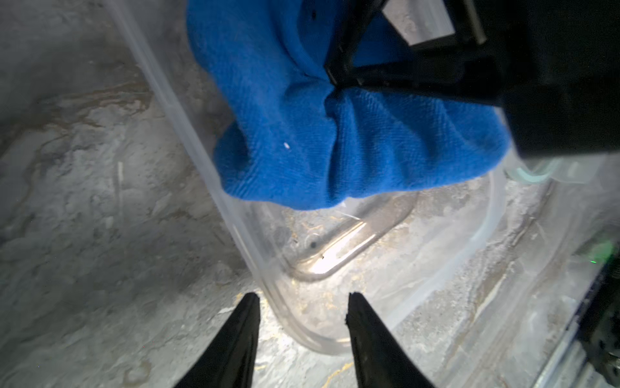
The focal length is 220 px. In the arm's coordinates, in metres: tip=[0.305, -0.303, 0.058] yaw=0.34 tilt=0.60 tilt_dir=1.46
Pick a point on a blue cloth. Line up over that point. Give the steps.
Blue cloth: pixel (301, 151)
Where the gripper would land: (285, 273)
Error right in the picture ≈ -0.002 m
Error up in the picture ≈ 0.064 m
Picture right, in the arm's axes = (cos(yaw), sin(yaw)) = (cos(0.34), sin(0.34)) = (0.943, 0.333)
Picture up, in the arm's axes = (-sin(yaw), cos(yaw)) = (-0.333, 0.943)
Move = error right * picture right + error up * picture up = -0.002 * (0.943, 0.333) + 0.064 * (-0.333, 0.943) = (-0.023, 0.060) m
Target = tip + move = (0.305, -0.303) + (-0.023, 0.060) = (0.282, -0.243) m
Length of the move = sqrt((-0.023)^2 + 0.060^2) = 0.064 m
Lined up before moving (within 0.02 m)? 0.064 >= 0.02, so no
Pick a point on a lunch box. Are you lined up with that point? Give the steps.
Lunch box: pixel (322, 265)
Where the gripper would land: (285, 273)
Error right in the picture ≈ 0.025 m
Error up in the picture ≈ 0.003 m
Picture right, in the arm's axes = (cos(yaw), sin(yaw)) = (cos(0.34), sin(0.34)) = (0.943, 0.333)
Picture up, in the arm's axes = (-sin(yaw), cos(yaw)) = (-0.333, 0.943)
Move = error right * picture right + error up * picture up = 0.025 * (0.943, 0.333) + 0.003 * (-0.333, 0.943) = (0.023, 0.011) m
Target = tip + move = (0.305, -0.303) + (0.023, 0.011) = (0.328, -0.292) m
Length of the move = sqrt(0.023^2 + 0.011^2) = 0.025 m
Lined up (within 0.02 m)? 0.025 >= 0.02, so no
